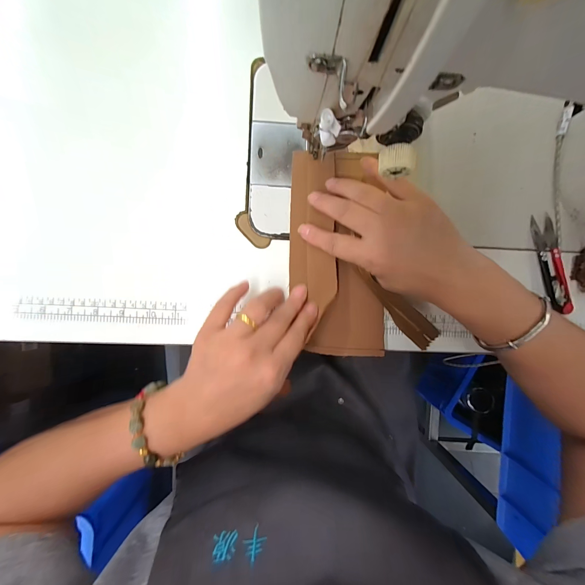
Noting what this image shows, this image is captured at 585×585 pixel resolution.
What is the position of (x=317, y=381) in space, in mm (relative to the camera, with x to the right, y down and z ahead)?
(40, 141, 419)

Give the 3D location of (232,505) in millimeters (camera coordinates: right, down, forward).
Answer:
(-49, 175, 216)

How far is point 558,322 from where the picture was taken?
22.6cm

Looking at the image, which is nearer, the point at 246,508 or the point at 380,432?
the point at 246,508

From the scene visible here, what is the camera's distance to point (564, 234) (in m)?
0.280

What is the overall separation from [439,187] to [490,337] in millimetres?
164

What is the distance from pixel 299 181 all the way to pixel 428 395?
30.94 inches

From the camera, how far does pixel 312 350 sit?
0.854 feet

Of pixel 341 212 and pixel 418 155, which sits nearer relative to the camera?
pixel 341 212

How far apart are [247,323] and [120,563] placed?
201mm

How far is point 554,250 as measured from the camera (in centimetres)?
27.6

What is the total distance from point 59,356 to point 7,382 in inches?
4.37

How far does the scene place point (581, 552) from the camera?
184 mm

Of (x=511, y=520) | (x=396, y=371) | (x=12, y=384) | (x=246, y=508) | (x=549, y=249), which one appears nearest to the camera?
(x=246, y=508)

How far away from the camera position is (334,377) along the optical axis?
1.388 ft

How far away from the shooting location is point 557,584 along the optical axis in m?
0.181

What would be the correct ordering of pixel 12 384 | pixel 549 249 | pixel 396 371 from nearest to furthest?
pixel 549 249, pixel 396 371, pixel 12 384

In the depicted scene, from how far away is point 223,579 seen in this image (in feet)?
0.574

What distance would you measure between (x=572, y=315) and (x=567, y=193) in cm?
12.7

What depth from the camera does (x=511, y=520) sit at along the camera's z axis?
51.2 cm

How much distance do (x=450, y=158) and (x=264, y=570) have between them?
0.398 meters

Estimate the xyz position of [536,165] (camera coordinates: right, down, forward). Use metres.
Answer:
(0.262, -0.137, 0.283)

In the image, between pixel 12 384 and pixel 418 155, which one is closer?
pixel 418 155
